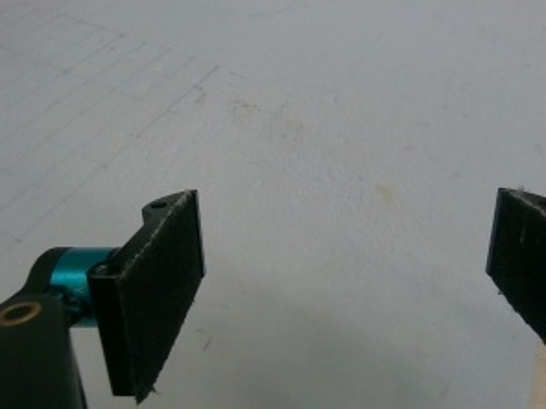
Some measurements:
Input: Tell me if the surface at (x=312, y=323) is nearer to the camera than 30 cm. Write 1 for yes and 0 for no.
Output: 1
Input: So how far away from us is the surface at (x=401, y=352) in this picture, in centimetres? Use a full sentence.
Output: In camera coordinates, the surface at (x=401, y=352) has a depth of 13.6 cm.
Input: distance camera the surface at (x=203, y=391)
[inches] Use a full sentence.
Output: The camera is separated from the surface at (x=203, y=391) by 5.2 in.
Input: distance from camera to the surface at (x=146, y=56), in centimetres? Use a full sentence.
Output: The range from the camera to the surface at (x=146, y=56) is 25.7 cm.
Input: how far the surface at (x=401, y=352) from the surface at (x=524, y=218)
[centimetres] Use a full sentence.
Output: The surface at (x=524, y=218) lies at a distance from the surface at (x=401, y=352) of about 7.2 cm.
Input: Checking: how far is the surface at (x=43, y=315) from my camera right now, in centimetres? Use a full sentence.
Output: The distance from the camera to the surface at (x=43, y=315) is 6.4 cm.
